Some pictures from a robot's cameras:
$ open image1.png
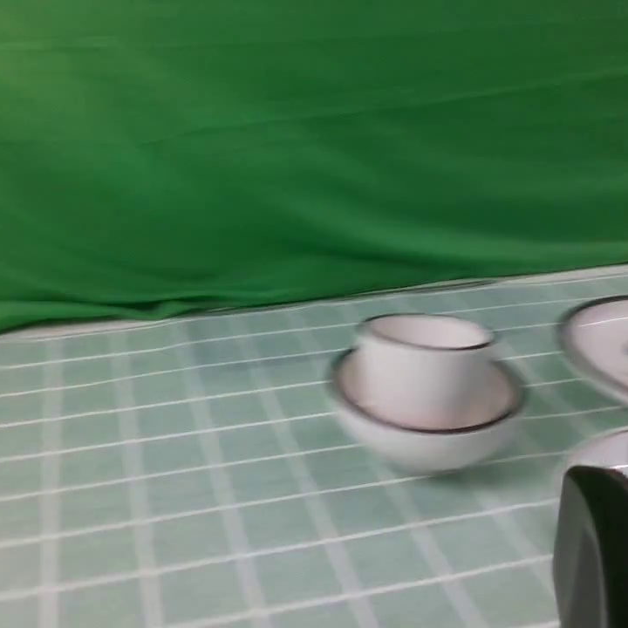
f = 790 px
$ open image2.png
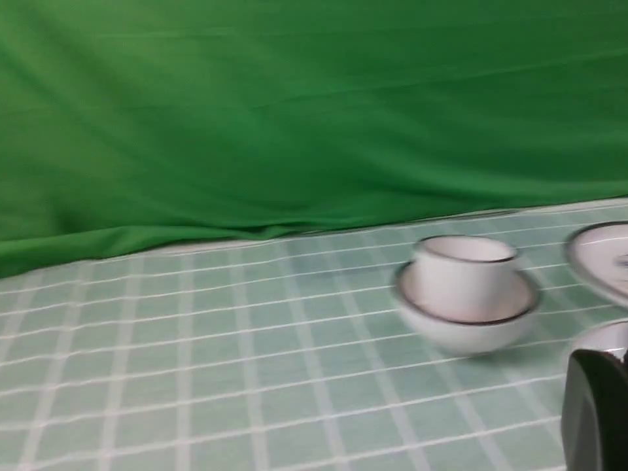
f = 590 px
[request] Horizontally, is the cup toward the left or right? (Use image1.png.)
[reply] right
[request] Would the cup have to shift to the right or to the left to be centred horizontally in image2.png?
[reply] left
